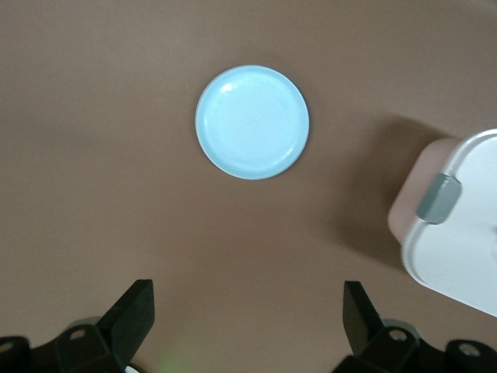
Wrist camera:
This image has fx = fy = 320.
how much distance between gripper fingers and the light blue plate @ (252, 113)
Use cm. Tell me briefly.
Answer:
Around 41.5 cm, I'd say.
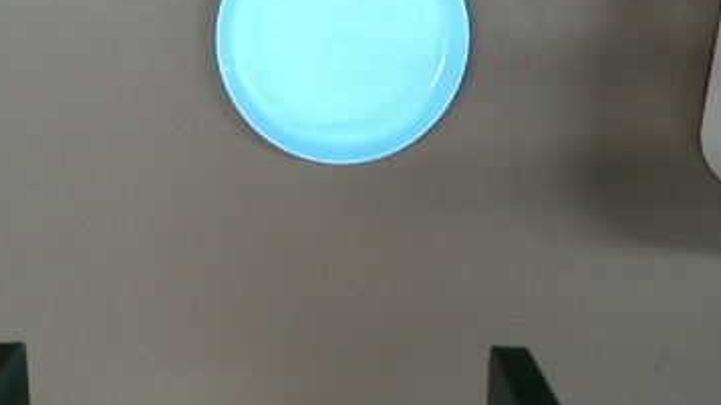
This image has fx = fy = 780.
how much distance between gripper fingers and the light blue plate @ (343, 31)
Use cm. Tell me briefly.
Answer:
Around 43.8 cm, I'd say.
